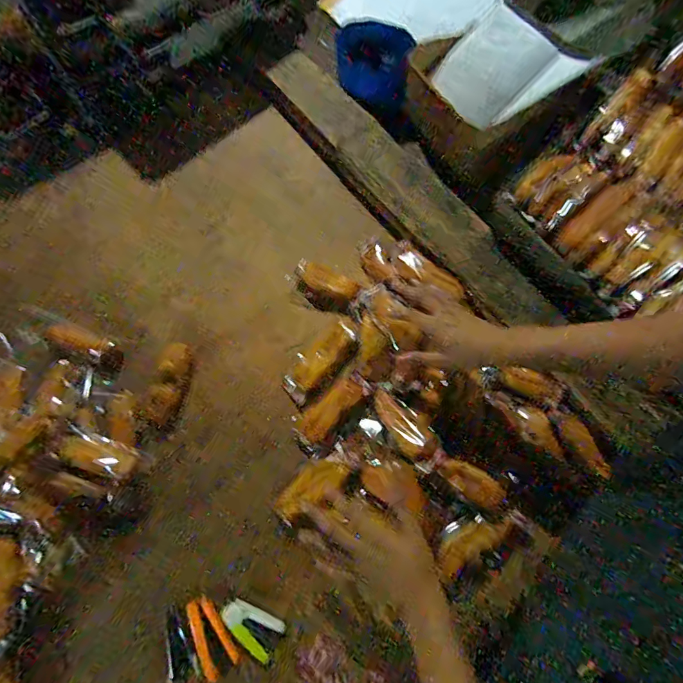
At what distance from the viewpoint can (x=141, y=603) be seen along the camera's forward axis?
505mm

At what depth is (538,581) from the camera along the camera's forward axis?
527 millimetres

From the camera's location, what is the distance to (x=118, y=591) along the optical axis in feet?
1.660

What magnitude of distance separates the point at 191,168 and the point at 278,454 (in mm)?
566

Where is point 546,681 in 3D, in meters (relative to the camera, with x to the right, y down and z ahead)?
(0.231, 0.383, 0.455)

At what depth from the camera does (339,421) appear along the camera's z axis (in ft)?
2.142

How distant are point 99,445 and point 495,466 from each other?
0.607 metres

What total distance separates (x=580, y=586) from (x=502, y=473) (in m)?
0.160

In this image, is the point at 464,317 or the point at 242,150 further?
the point at 242,150

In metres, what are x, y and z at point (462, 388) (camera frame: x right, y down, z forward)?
(0.196, 0.075, 0.653)

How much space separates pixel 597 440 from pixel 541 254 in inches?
11.41

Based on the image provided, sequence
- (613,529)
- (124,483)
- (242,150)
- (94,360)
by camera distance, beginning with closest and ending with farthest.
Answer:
(613,529) → (124,483) → (94,360) → (242,150)

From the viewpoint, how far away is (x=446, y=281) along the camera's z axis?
684 mm

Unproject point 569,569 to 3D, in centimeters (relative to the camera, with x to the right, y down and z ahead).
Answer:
(29.9, 29.9, 53.0)

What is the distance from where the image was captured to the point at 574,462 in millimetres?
585

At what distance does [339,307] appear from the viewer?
0.719 meters

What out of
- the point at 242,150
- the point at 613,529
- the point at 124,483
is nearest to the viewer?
the point at 613,529

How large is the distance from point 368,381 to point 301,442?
0.486 ft

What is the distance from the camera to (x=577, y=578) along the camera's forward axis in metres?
0.521

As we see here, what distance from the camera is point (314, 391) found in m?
0.684

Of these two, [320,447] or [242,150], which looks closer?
[320,447]

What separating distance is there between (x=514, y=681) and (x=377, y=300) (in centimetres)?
53.0
